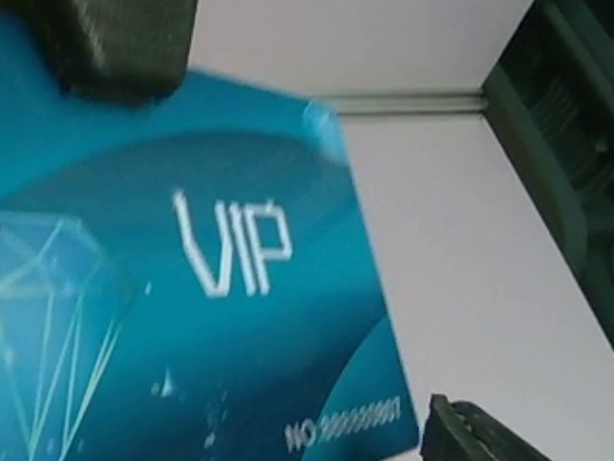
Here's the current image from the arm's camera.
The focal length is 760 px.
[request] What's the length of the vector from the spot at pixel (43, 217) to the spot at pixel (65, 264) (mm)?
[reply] about 5 mm
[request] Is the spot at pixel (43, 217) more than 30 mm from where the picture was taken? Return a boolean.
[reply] true
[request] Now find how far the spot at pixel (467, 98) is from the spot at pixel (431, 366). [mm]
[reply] about 348 mm
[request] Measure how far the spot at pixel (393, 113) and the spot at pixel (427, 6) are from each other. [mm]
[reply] about 133 mm
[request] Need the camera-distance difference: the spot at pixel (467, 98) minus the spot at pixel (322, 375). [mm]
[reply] about 790 mm
